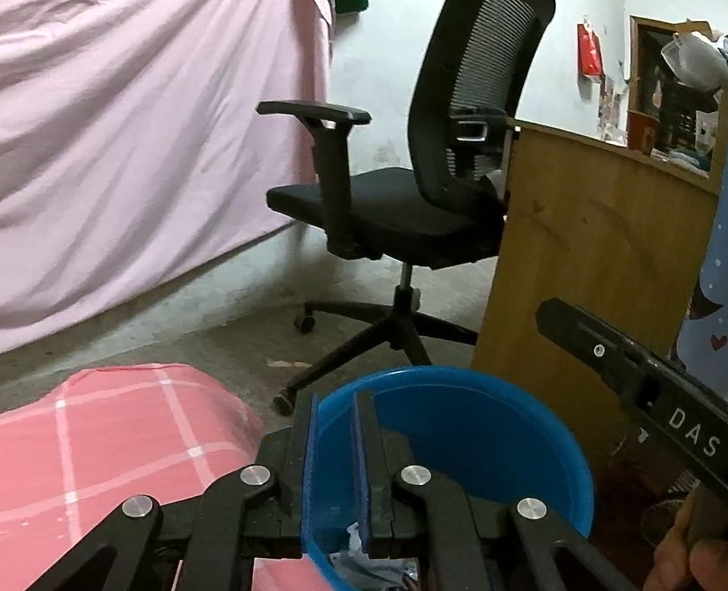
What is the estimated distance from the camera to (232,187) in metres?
0.981

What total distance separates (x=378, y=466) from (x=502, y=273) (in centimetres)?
62.7

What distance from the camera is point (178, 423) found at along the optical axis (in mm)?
255

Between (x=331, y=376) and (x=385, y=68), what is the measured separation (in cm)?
99.0

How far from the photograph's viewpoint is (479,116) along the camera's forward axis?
569 mm

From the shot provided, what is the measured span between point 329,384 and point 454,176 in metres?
0.620

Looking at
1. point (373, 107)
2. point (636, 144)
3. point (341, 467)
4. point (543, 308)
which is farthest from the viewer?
point (373, 107)

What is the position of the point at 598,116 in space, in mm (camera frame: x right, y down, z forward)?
(1750, -1307, 2197)

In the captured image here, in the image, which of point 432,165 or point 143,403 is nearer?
point 143,403

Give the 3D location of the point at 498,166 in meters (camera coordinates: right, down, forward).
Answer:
(0.244, -0.231, 0.631)

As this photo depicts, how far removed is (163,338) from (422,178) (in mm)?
924

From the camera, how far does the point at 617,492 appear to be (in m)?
0.349

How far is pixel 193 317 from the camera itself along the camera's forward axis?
1099 millimetres

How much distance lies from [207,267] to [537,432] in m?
0.994

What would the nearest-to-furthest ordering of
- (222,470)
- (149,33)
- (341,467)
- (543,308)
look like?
(543,308), (222,470), (341,467), (149,33)

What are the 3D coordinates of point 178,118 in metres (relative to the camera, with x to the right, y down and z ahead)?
(-0.456, -0.451, 0.803)

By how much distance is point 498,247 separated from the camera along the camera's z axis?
2.326 ft

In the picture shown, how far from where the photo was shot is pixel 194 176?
90.3 centimetres

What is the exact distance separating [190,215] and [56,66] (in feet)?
1.824

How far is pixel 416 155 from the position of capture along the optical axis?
1.767ft

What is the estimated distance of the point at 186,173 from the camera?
882 millimetres

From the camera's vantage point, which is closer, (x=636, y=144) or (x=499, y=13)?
(x=499, y=13)
